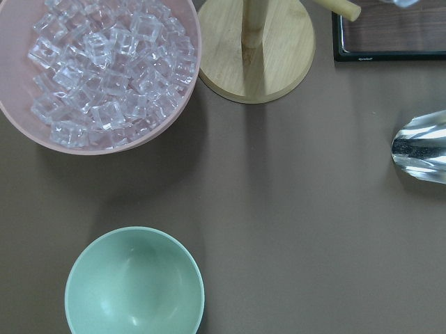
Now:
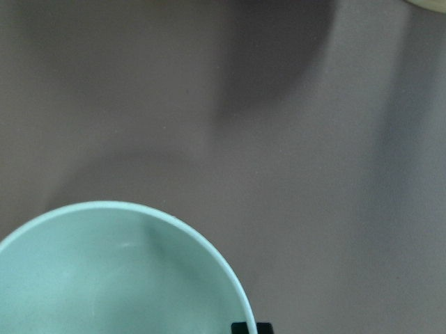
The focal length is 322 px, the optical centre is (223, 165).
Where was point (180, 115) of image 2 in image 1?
[146, 194]
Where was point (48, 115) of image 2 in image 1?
[81, 214]
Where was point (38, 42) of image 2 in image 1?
[66, 179]
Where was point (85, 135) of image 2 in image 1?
[102, 218]
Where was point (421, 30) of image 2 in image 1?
[252, 116]
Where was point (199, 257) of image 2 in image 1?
[174, 261]
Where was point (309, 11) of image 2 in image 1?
[195, 123]
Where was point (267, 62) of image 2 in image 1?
[181, 155]
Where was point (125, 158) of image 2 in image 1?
[125, 224]
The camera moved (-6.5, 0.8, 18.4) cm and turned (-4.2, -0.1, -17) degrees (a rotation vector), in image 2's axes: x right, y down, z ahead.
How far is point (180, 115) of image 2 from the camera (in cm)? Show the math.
Match in image 1: (146, 194)
Lens distortion: small
Without the rotation = (146, 194) rotated by (4.2, 0.1, 17) degrees = (145, 147)
Shift in x = 145 - 180 = -35 px
Pixels from centre = 145 - 223 = -78 px
Depth = (focal length * move right - pixels from centre * move ahead) / shift = (322 * (-6.5) - (-78) * 18.4) / (-35) = (-2093 - (-1435.2)) / (-35) = -657.8 / (-35) = 18.8 cm
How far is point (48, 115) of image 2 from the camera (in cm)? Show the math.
Match in image 1: (81, 214)
Lens distortion: small
Without the rotation = (81, 214) rotated by (4.2, 0.1, 17) degrees = (78, 147)
Shift in y = 147 - 115 = 32 px
Pixels from centre = 147 - 165 = -18 px
Depth = (focal length * move down - pixels from centre * move ahead) / shift = (322 * 0.8 - (-18) * 18.4) / 32 = (257.6 - (-331.2)) / 32 = 588.8 / 32 = 18.4 cm
